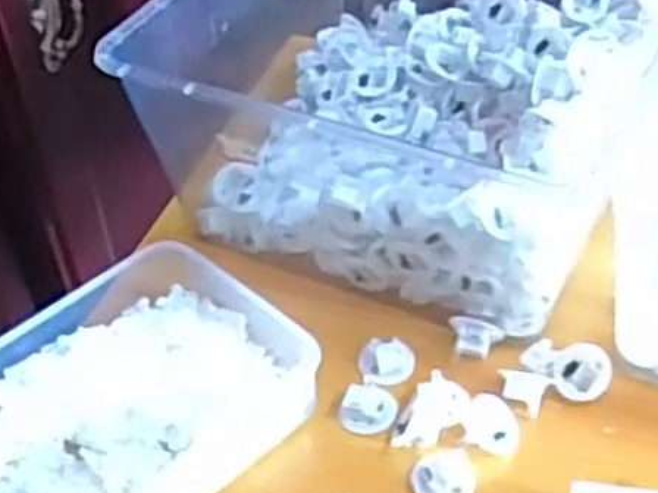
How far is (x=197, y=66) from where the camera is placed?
0.674 metres

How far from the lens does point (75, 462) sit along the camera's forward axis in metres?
0.547

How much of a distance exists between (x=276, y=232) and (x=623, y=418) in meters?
0.237

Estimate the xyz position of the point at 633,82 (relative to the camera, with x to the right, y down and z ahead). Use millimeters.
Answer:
(193, -103, 629)

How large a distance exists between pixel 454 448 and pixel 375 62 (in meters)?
0.292

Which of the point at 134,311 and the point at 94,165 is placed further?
the point at 94,165

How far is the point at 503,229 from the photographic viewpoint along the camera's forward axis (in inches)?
20.85

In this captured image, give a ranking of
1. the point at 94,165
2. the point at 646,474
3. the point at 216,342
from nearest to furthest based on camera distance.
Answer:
the point at 646,474 < the point at 216,342 < the point at 94,165

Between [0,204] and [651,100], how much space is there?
1.607 ft

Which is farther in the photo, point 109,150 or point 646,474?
point 109,150

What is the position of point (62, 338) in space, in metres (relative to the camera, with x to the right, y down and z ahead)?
(-0.152, 0.053, 0.582)

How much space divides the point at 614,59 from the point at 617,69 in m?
0.015

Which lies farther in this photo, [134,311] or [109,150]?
[109,150]

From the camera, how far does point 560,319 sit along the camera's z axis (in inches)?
23.32

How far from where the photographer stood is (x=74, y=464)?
0.547 metres

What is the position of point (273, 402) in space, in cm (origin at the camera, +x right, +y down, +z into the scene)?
(-3.1, 8.9, 56.7)

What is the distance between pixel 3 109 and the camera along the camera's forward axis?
2.517 feet

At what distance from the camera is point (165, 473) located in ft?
1.767

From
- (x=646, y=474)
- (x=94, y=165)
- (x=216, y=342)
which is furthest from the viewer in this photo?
(x=94, y=165)

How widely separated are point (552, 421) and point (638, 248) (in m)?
0.147

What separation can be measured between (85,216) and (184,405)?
0.377m

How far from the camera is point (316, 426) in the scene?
22.10 inches

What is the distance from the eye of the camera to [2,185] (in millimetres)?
789
